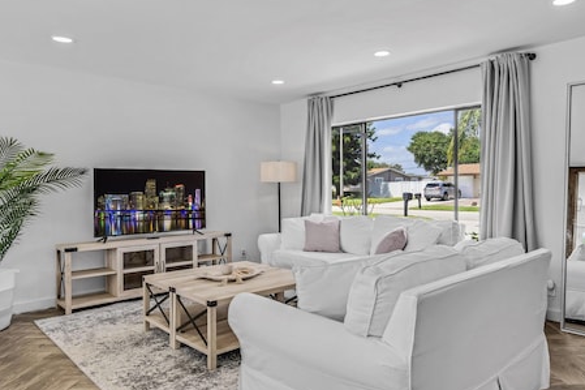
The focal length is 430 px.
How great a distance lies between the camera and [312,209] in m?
5.96

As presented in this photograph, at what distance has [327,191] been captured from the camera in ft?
19.2

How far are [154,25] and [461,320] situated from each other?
2.99 m

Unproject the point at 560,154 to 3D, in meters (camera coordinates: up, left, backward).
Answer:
(0.35, -2.36, -3.61)

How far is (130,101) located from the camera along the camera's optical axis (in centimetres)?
517

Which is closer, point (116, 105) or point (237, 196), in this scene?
point (116, 105)

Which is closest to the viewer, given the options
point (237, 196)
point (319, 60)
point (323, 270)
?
point (323, 270)

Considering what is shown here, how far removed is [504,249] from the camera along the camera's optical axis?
2.31m

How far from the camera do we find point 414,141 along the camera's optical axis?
16.6 ft

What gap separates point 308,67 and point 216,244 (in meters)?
2.54

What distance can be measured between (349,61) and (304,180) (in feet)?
7.05

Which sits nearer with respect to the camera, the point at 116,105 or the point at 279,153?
the point at 116,105

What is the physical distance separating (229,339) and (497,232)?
2546 millimetres

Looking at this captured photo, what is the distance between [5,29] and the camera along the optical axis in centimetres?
356

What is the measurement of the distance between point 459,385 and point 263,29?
281 cm

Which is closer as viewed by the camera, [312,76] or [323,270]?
[323,270]

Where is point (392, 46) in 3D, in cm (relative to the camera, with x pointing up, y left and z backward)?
(131, -89, -377)

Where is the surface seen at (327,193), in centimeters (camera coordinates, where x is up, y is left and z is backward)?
(2, -49, -586)

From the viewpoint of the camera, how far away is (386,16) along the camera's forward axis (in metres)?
3.10

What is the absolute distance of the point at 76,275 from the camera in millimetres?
4472

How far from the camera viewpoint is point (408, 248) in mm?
4213

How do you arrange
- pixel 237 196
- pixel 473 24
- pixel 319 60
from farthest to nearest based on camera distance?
1. pixel 237 196
2. pixel 319 60
3. pixel 473 24

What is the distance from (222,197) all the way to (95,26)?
9.50ft
